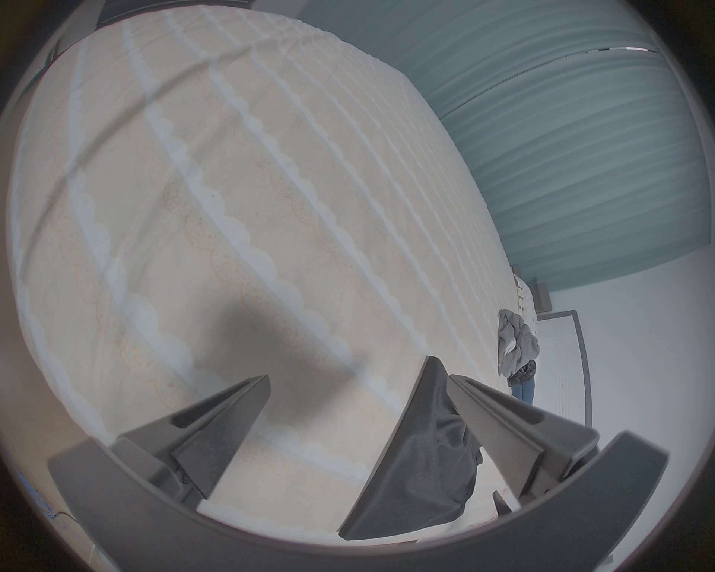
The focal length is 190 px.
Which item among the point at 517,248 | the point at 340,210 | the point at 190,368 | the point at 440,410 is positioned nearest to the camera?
the point at 190,368

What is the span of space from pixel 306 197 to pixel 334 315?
0.345ft

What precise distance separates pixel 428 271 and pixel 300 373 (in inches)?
8.56

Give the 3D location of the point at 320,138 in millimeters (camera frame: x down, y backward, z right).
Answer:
(-166, -181, -41)

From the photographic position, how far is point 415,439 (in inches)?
6.29

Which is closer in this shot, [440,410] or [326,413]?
[326,413]

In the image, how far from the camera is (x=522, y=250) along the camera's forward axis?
1.250 m

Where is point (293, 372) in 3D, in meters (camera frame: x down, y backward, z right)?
(0.058, -0.121, -0.043)

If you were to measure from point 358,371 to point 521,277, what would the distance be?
198.9cm

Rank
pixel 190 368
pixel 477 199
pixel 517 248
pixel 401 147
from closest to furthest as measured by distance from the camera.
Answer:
pixel 190 368
pixel 401 147
pixel 477 199
pixel 517 248

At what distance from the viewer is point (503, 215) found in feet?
3.857

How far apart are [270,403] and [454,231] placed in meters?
0.439

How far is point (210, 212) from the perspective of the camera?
0.104 metres

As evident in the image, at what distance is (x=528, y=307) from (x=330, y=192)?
139.2cm

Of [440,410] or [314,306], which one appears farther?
[440,410]

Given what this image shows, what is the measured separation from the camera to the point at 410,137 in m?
0.368

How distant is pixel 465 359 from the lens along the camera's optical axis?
307 millimetres

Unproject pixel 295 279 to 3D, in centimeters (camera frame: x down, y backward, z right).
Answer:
(-0.6, -13.8, -4.5)

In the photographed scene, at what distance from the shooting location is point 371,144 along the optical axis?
246 millimetres

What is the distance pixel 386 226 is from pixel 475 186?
98.9cm

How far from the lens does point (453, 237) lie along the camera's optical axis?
0.373 meters

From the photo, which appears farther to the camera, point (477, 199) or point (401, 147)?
point (477, 199)

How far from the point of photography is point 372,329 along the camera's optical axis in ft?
0.584
